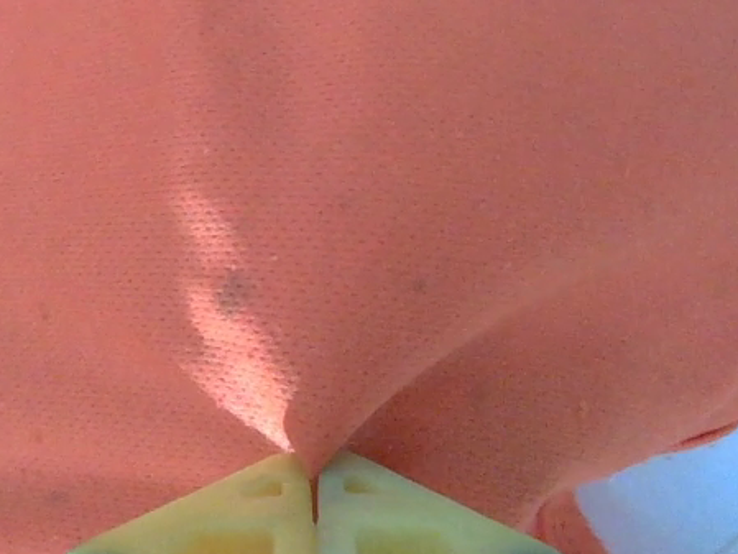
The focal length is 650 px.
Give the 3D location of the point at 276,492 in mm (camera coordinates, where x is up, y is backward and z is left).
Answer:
(-27, -81, 12)

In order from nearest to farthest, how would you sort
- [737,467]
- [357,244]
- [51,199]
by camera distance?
[357,244]
[51,199]
[737,467]

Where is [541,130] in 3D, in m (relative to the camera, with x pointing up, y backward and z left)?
(0.023, -0.105, -0.027)

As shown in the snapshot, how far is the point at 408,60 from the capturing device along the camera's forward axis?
0.10m

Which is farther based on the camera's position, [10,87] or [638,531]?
[638,531]

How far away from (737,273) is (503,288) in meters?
0.04

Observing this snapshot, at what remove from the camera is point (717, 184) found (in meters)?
0.11

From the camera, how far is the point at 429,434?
0.316 feet

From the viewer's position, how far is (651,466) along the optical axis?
152mm

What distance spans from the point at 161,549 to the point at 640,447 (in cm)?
7.7

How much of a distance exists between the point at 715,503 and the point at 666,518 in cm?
1.1

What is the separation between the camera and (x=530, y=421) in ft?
0.32

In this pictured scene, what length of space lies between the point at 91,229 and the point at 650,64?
0.325 feet

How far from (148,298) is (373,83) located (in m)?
0.05

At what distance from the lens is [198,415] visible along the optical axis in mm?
99

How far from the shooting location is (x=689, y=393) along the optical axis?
0.358ft

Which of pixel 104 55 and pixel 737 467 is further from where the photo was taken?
pixel 737 467

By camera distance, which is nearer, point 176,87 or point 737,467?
point 176,87

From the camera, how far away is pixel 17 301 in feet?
0.38

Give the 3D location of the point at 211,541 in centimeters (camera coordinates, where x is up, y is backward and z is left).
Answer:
(-3.0, -7.2, 1.8)

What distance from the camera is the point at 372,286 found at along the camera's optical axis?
0.304 feet

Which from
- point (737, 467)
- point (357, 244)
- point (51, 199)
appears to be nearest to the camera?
point (357, 244)
